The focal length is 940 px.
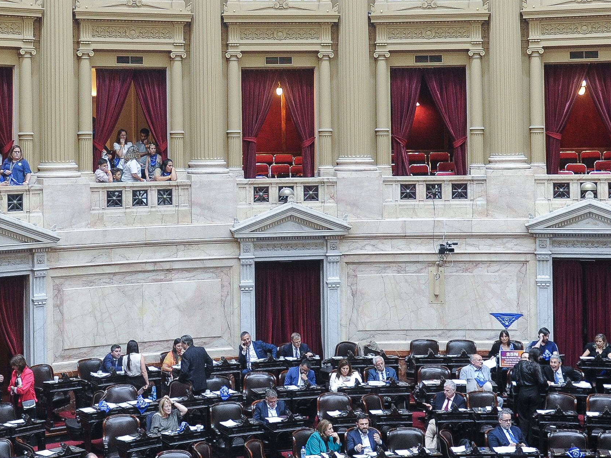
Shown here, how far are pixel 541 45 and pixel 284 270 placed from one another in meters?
8.05

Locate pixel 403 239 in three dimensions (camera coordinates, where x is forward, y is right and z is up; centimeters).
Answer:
(2191, 219, -19)

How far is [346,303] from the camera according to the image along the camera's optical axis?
71.6ft

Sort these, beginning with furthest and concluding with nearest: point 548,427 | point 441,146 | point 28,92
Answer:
point 441,146 → point 28,92 → point 548,427

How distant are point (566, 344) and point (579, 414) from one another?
559 centimetres

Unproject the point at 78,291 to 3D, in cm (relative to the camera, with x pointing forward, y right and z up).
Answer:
(1952, -476, -131)

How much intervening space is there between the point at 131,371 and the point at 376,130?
8666 millimetres

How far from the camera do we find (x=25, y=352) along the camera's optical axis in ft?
62.5

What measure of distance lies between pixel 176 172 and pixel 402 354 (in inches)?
257

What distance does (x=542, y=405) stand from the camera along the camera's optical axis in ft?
55.4

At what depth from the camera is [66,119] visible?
1975cm

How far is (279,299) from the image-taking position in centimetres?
2155

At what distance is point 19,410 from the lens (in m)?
15.4

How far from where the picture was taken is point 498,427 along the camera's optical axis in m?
14.3

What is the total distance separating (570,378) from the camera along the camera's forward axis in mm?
17864

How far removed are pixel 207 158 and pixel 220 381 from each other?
6.28 m

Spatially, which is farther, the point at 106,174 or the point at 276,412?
the point at 106,174

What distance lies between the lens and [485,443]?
14.9 m

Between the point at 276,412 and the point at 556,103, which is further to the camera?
the point at 556,103

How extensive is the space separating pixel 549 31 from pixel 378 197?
5663 mm

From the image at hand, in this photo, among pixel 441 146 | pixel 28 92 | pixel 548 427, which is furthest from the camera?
pixel 441 146

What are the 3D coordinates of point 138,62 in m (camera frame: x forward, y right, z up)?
(21.01, -3.82, 3.81)

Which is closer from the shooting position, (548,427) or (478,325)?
(548,427)
